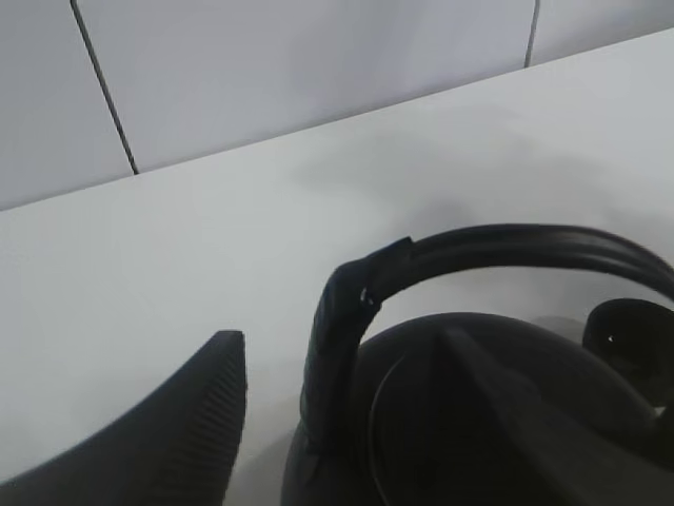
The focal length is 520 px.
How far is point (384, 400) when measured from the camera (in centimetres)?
17.1

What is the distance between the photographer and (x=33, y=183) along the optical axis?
1.333 feet

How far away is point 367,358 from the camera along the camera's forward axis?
189 millimetres

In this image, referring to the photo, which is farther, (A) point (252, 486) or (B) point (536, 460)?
(A) point (252, 486)

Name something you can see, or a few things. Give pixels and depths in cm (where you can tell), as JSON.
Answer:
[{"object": "kettle", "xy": [421, 432]}, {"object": "teacup", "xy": [637, 332], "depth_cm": 25.9}]

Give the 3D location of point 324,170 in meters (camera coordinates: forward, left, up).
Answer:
(0.427, 0.008, 0.049)

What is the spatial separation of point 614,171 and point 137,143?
372 mm

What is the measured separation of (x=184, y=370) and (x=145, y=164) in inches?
14.60

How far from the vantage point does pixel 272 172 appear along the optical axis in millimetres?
429

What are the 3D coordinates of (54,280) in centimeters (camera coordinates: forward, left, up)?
(35.0, 18.7, -3.4)

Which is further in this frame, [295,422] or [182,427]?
[295,422]

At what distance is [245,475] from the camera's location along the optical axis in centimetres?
24.3

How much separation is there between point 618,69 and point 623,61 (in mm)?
20

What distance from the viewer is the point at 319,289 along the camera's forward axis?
328 mm

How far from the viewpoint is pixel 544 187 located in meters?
0.389

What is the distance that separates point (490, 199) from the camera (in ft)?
1.258

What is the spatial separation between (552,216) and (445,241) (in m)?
0.279

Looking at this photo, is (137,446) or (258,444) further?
(258,444)
